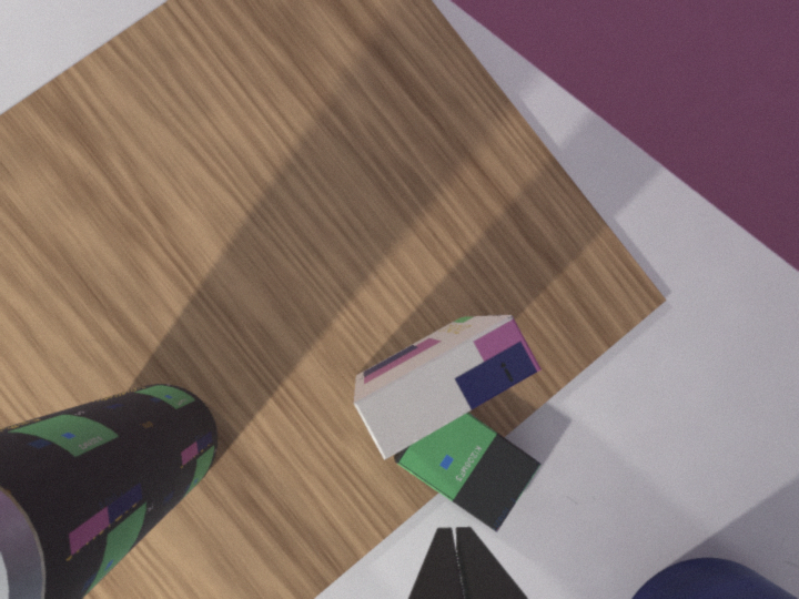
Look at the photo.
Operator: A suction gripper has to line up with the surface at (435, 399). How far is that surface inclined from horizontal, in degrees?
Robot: 0°
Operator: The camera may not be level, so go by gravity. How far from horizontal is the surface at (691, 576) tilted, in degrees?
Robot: 90°
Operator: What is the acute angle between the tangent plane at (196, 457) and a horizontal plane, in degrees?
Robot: 90°
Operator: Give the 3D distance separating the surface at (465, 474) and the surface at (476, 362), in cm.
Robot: 9.3 cm
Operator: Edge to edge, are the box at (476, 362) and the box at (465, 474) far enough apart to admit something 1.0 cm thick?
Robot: No
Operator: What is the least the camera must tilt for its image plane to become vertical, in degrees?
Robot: 85°
